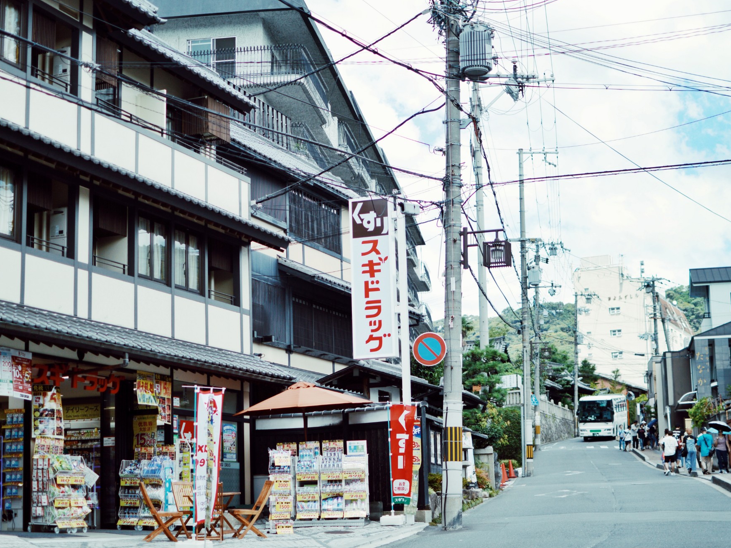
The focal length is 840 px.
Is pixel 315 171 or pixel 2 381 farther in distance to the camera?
pixel 315 171

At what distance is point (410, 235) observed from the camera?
50.6 metres

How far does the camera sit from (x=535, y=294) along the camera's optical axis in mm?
49333

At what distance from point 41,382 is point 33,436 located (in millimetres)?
985

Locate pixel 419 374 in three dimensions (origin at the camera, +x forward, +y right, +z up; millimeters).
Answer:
(38548, 2485, -4616)

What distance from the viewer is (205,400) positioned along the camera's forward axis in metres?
13.5

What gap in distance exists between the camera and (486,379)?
3702cm

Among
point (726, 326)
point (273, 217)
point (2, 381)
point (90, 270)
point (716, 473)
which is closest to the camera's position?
point (2, 381)

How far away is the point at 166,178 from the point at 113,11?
150 inches

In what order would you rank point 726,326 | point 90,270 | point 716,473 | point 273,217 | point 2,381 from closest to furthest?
1. point 2,381
2. point 90,270
3. point 273,217
4. point 716,473
5. point 726,326

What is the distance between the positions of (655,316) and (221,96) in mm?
41854

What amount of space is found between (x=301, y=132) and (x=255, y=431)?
1643 centimetres

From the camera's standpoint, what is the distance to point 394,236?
19.5 metres

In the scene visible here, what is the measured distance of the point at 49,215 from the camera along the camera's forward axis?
16.8m

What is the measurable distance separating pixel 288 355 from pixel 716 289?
43436mm

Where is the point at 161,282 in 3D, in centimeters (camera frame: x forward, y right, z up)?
(1909, -461, -20)

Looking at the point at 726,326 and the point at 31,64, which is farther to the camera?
the point at 726,326

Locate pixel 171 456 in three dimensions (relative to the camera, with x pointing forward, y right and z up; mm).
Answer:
(18035, -4160, -3914)

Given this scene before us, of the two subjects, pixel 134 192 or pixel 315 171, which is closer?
pixel 134 192

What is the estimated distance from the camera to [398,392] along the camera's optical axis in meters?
26.8

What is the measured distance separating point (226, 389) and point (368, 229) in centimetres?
518

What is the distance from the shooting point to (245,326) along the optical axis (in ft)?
71.5

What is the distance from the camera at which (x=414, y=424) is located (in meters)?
18.9
